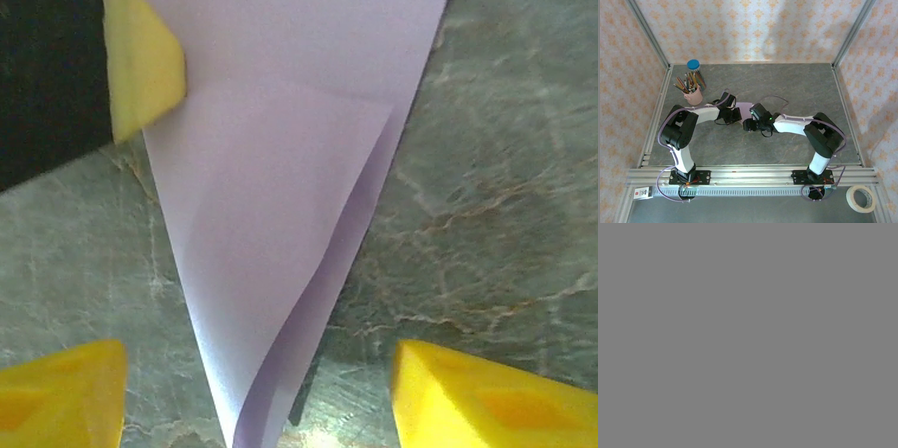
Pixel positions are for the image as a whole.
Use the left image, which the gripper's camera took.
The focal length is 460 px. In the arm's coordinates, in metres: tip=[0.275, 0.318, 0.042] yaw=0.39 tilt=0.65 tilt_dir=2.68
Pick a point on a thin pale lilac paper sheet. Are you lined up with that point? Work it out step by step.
Thin pale lilac paper sheet: at (265, 180)
Spot straight below the gripper: (301, 331)
Error right in the picture ≈ -0.009 m
Error up in the picture ≈ 0.037 m
Picture right, in the arm's axes = (cos(yaw), sin(yaw)) = (cos(0.39), sin(0.39)) = (0.925, 0.380)
Picture up, in the arm's axes = (-sin(yaw), cos(yaw)) = (-0.380, 0.925)
Move = error right · picture right + error up · picture up = -0.009 · (0.925, 0.380) + 0.037 · (-0.380, 0.925) = (-0.022, 0.031) m
Goal = tip + move = (0.275, 0.318) + (-0.022, 0.031) = (0.253, 0.349) m
Distance to move = √((-0.022)² + 0.031²) = 0.038 m
Lined up (within 0.02 m)? 0.038 ≥ 0.02, so no
